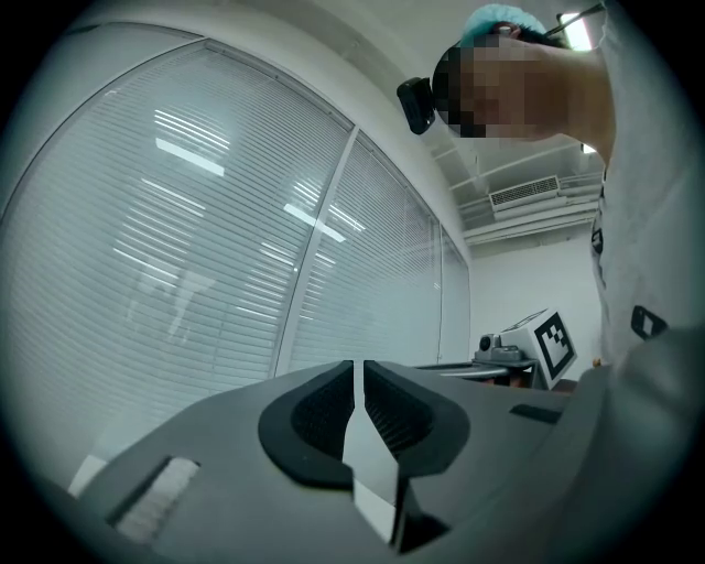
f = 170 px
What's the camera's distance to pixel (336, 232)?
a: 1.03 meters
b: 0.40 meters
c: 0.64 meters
c: 0.64 meters
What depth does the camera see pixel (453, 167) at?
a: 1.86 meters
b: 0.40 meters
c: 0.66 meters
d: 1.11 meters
a: 1.86 meters
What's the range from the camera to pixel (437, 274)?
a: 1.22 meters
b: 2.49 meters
a: 1.22 meters
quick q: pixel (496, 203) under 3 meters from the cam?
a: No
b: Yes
b: Yes
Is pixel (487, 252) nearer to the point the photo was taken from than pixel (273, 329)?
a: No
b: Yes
a: No
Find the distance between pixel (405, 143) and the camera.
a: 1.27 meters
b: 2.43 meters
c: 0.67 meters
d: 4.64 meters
a: 1.27 meters
